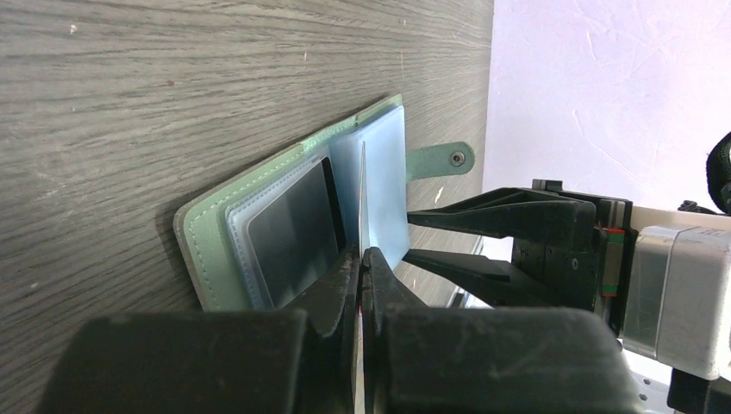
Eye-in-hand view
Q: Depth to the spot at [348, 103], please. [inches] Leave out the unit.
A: 6.9
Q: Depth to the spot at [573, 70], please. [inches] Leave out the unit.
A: 20.7
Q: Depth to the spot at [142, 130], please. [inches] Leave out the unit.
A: 3.4
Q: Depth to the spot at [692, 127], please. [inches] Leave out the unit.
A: 19.4
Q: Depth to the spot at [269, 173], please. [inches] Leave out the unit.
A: 4.8
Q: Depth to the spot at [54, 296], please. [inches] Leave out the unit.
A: 2.9
